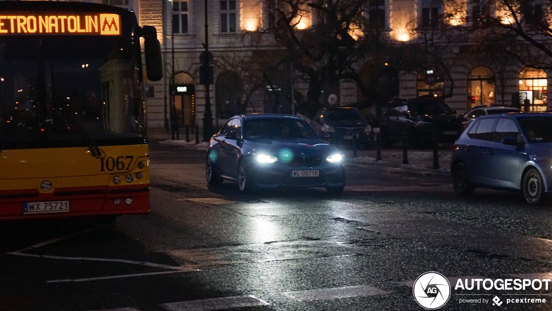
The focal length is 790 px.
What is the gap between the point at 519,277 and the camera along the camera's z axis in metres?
6.92

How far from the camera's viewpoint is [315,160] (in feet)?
46.6

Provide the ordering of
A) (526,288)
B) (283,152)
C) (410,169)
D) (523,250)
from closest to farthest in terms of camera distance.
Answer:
1. (526,288)
2. (523,250)
3. (283,152)
4. (410,169)

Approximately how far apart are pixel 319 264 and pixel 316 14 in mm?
42075

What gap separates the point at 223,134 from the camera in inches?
642

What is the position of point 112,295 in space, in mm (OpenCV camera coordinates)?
(-1341, 1146, 6438)

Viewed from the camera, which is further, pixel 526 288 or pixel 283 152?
pixel 283 152

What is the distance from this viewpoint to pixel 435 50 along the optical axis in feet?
122

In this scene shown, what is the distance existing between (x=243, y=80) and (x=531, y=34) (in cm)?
2464

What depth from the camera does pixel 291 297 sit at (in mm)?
6312

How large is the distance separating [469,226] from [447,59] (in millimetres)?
38202

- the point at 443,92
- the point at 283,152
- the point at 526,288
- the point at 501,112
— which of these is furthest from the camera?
the point at 443,92

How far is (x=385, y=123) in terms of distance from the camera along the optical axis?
31125 mm

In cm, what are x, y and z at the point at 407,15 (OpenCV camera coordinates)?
(845, -893, 5044)

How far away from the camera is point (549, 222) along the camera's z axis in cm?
1062

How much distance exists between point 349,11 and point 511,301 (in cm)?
2937

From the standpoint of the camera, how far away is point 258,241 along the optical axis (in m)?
9.24

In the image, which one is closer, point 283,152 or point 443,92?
point 283,152

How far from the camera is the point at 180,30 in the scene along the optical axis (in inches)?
2119

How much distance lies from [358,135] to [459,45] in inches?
829

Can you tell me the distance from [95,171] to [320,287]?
12.0ft

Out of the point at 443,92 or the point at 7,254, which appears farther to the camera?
the point at 443,92

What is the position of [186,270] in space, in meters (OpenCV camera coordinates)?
(-0.85, 1.10, 7.48)
